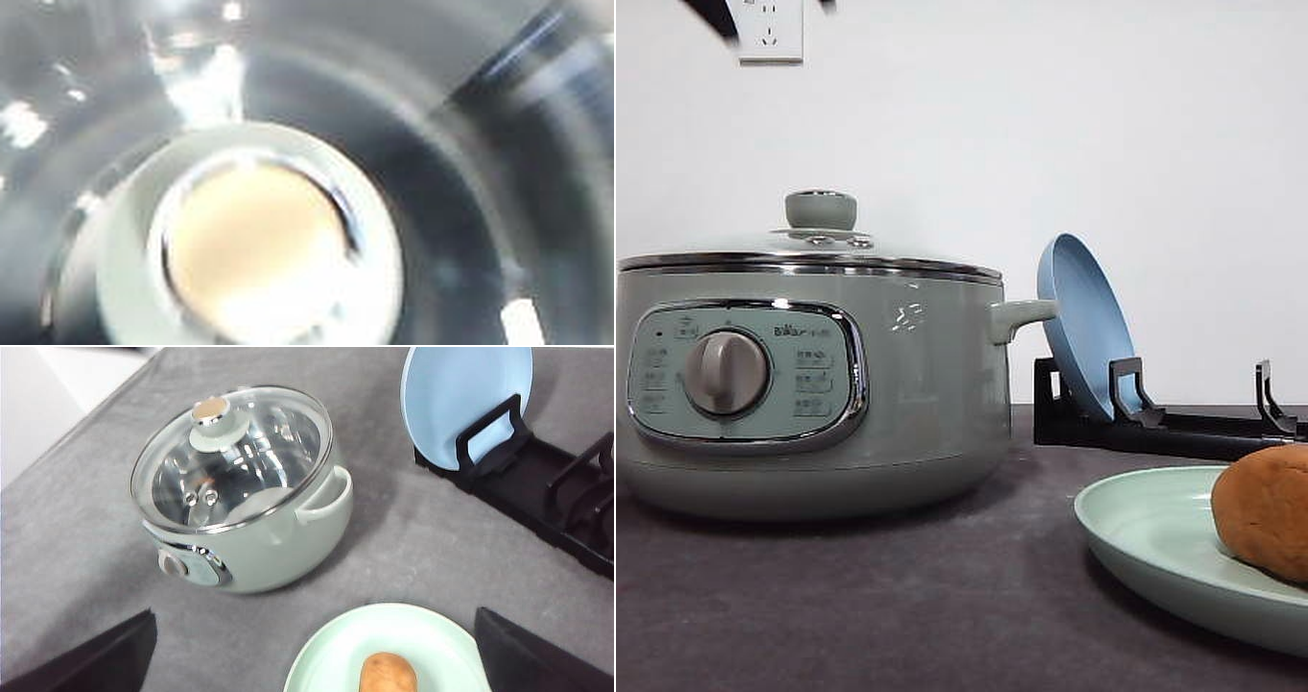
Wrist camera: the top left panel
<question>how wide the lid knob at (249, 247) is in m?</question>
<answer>0.036 m</answer>
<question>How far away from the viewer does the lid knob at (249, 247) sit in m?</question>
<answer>0.234 m</answer>
